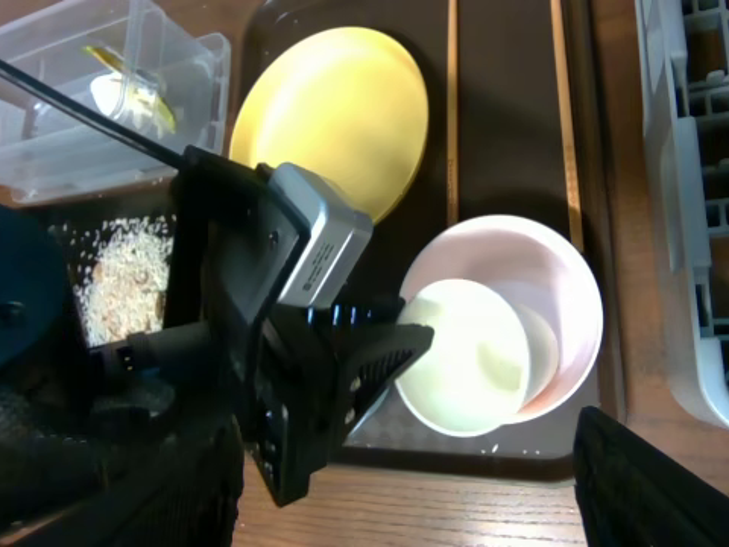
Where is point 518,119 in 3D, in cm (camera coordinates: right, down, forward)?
(10.8, -10.7, 33.6)

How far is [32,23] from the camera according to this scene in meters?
0.48

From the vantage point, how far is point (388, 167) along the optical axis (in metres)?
0.38

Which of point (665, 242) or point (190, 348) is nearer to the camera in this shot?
point (190, 348)

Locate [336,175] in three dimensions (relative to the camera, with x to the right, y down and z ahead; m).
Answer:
(-0.022, -0.079, 0.399)

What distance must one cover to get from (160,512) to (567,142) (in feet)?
1.05

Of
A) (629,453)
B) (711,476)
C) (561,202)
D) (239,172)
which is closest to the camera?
(629,453)

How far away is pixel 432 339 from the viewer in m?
0.26

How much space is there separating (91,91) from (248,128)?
0.25 m

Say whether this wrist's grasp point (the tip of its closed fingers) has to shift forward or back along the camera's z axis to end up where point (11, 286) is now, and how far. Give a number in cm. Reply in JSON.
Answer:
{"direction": "forward", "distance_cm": 3.2}

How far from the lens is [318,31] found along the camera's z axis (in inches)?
17.18

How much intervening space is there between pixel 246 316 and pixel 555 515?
231mm

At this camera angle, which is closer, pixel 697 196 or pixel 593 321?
pixel 697 196

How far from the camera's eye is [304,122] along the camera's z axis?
0.42 metres

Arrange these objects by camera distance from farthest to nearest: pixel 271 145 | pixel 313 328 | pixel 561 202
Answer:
pixel 271 145 → pixel 561 202 → pixel 313 328

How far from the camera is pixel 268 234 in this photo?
17.3cm

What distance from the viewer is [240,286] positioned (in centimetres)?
18.5

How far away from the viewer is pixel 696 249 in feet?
0.63

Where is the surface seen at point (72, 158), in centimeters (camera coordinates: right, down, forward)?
(-27.4, -10.8, 47.9)

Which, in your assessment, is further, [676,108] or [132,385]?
[676,108]

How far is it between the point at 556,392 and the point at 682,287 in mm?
85

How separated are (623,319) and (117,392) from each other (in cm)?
26.7

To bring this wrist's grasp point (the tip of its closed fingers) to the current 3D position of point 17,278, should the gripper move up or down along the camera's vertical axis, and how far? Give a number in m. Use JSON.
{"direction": "up", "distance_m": 0.033}

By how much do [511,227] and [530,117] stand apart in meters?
0.10

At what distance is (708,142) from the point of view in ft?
0.89

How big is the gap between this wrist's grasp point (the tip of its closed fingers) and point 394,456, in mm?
264

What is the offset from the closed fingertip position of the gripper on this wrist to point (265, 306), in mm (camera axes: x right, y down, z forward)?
(-41, -23, 80)
